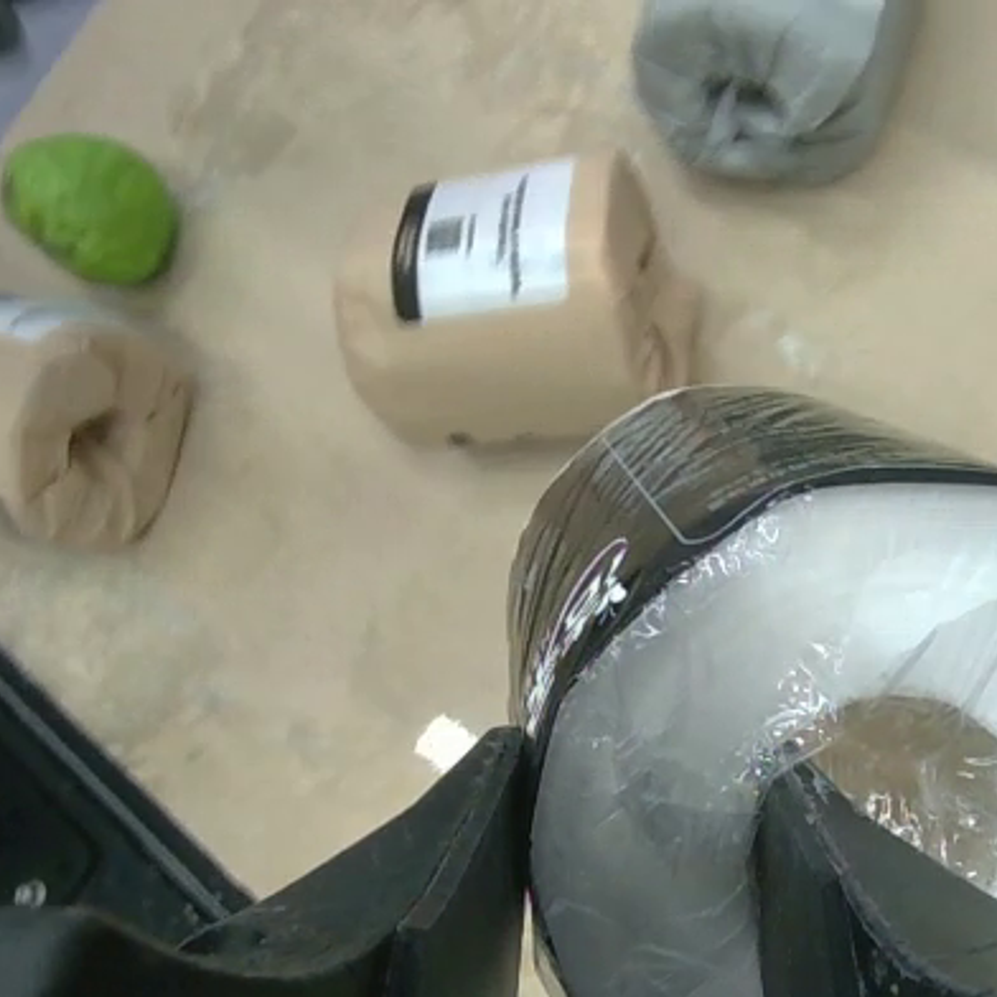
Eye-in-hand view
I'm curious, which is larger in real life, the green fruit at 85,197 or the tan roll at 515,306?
the tan roll
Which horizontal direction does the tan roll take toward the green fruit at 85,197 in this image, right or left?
left
